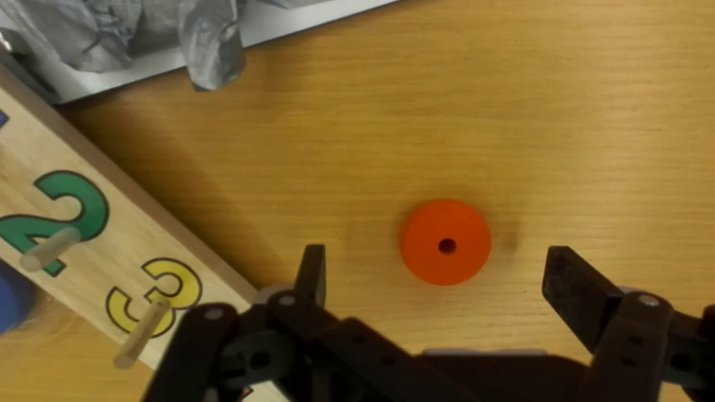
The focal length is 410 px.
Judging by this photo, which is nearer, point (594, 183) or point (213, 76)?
point (213, 76)

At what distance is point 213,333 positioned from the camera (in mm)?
100

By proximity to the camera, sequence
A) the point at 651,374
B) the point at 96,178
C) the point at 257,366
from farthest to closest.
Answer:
the point at 96,178 > the point at 257,366 > the point at 651,374

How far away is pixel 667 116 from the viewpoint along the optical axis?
162 millimetres

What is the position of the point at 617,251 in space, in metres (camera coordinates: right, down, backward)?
(0.113, 0.021, -0.180)

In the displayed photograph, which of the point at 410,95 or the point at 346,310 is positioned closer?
the point at 410,95

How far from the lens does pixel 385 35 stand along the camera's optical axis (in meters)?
0.153

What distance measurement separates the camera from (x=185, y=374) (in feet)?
0.284

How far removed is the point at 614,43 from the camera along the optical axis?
0.505ft

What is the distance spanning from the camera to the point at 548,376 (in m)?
0.089

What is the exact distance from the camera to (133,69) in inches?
5.82

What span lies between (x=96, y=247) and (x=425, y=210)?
126 millimetres

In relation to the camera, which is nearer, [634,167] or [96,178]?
[96,178]

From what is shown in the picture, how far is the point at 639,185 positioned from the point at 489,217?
6.3 cm

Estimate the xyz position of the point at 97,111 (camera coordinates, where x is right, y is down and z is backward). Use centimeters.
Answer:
(-10.3, -3.6, -16.2)

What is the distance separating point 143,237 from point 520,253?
154 mm

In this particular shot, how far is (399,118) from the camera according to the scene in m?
0.163

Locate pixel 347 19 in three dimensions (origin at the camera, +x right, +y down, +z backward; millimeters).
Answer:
(-4, -68, -152)

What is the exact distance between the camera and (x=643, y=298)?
0.115m

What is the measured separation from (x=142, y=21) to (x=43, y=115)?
47 mm

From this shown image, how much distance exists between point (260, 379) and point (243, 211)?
7.8 cm

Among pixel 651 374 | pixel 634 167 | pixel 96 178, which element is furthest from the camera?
pixel 634 167

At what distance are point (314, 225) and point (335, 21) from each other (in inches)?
3.21
